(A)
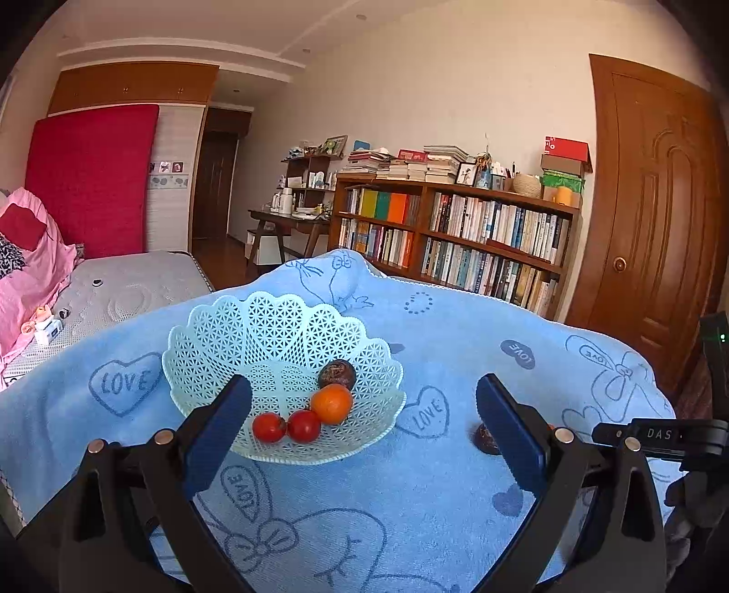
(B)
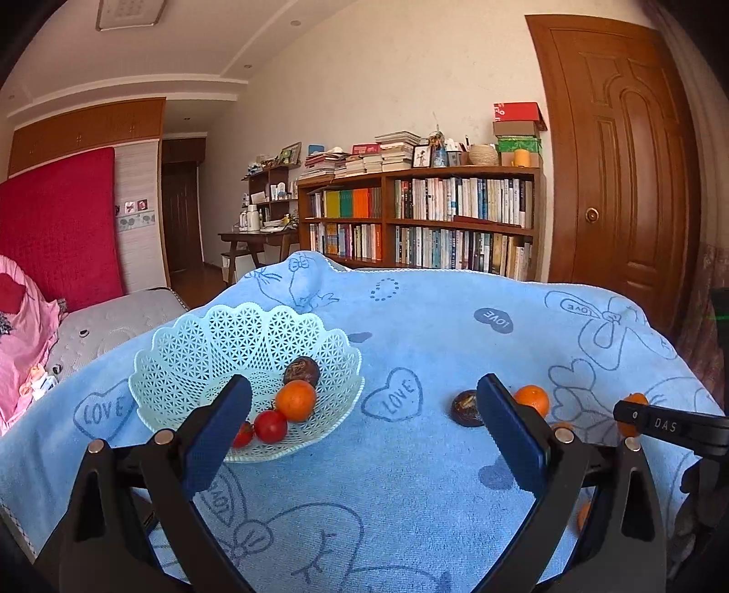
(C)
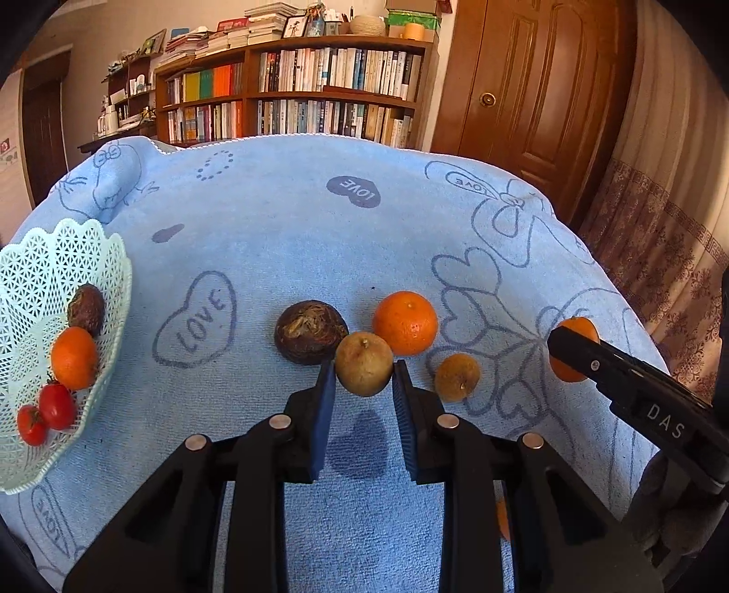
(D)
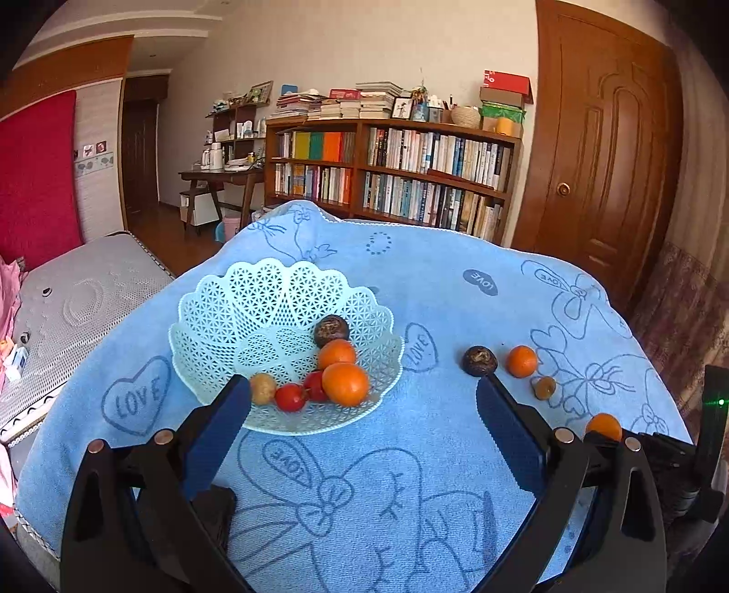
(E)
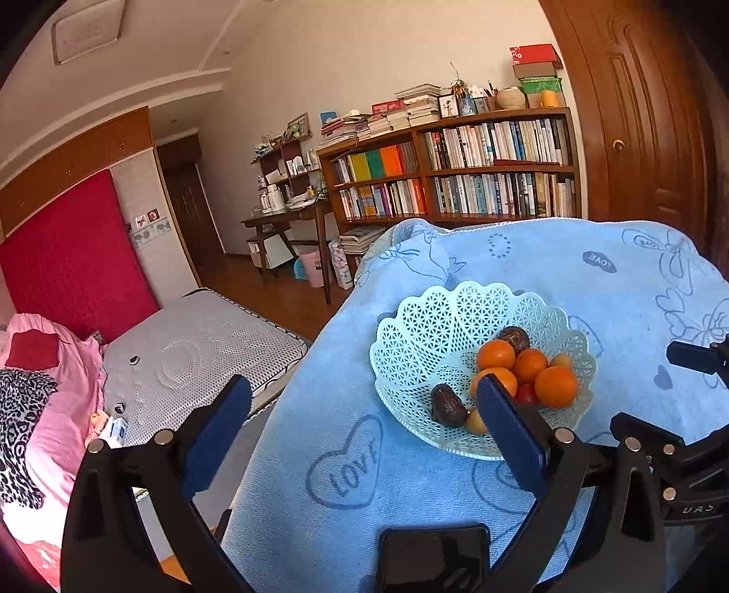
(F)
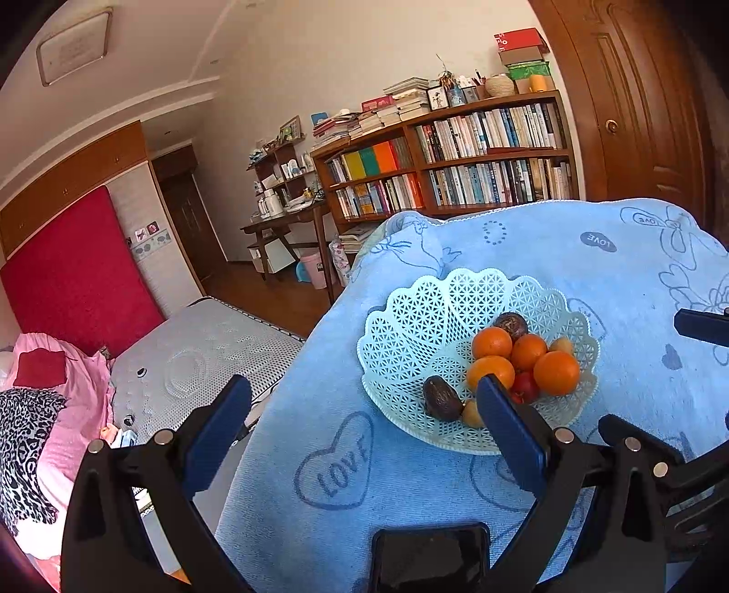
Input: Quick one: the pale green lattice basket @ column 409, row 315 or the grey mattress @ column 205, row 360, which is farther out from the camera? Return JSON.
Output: {"answer": "grey mattress"}
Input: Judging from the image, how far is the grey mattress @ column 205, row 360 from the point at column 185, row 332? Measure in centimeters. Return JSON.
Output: {"answer_cm": 58.9}
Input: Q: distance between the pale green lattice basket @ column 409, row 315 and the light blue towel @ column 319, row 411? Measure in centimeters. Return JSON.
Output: {"answer_cm": 14.1}
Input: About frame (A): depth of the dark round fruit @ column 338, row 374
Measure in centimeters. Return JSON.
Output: {"answer_cm": 26.8}
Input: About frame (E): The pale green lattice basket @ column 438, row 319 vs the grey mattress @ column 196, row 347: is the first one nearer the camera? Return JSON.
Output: {"answer": true}
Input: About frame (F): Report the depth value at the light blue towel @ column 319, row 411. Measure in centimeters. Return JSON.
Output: {"answer_cm": 20.8}
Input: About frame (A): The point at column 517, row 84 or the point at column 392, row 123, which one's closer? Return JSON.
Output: {"answer": "point at column 517, row 84"}
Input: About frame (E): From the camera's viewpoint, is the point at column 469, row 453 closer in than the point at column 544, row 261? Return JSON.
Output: {"answer": true}
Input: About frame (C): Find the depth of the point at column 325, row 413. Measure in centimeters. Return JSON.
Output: {"answer_cm": 9.0}
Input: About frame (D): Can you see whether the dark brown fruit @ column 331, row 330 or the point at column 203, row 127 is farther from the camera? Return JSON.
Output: {"answer": "point at column 203, row 127"}
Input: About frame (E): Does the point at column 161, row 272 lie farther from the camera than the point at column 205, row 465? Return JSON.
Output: {"answer": true}
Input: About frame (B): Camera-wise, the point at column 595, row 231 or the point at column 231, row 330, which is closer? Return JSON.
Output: {"answer": "point at column 231, row 330"}
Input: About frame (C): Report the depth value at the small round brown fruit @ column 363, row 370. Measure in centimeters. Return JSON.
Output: {"answer_cm": 11.3}
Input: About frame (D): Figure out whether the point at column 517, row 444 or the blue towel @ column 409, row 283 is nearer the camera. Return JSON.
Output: {"answer": "point at column 517, row 444"}
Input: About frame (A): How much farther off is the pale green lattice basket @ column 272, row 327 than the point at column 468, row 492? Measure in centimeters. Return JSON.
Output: {"answer_cm": 13.8}
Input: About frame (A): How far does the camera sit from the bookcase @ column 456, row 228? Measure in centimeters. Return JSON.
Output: {"answer_cm": 138.5}
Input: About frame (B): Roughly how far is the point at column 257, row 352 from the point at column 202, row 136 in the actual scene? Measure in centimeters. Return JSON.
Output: {"answer_cm": 557.0}
